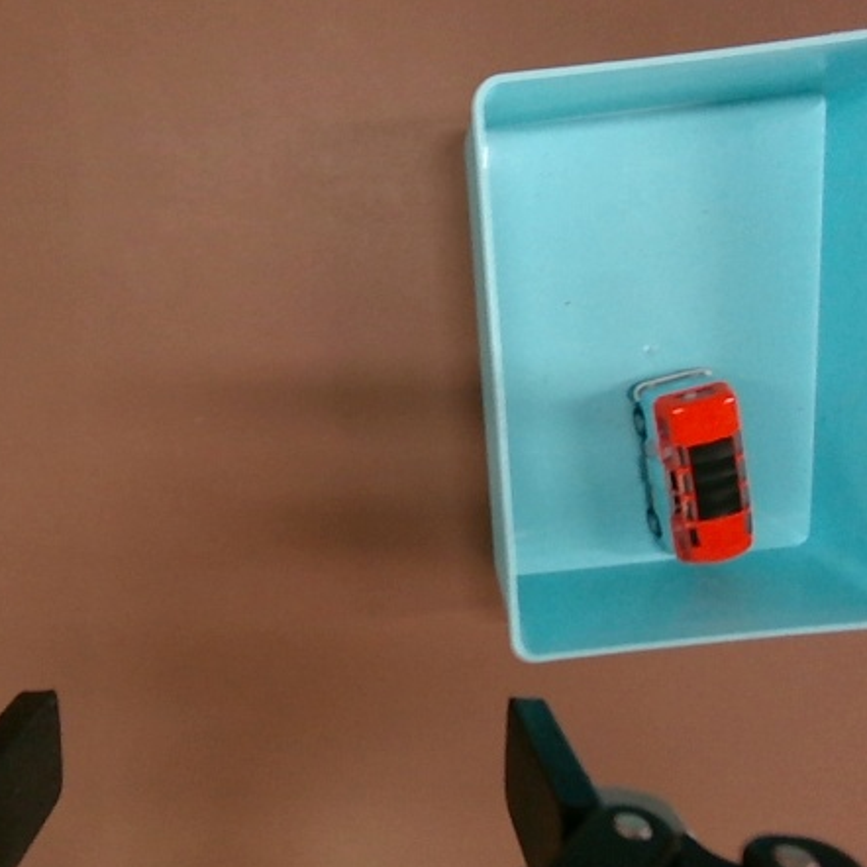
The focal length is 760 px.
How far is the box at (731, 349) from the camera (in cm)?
40.8
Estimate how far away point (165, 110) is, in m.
0.469
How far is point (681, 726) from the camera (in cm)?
56.4
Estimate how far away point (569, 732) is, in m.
0.564
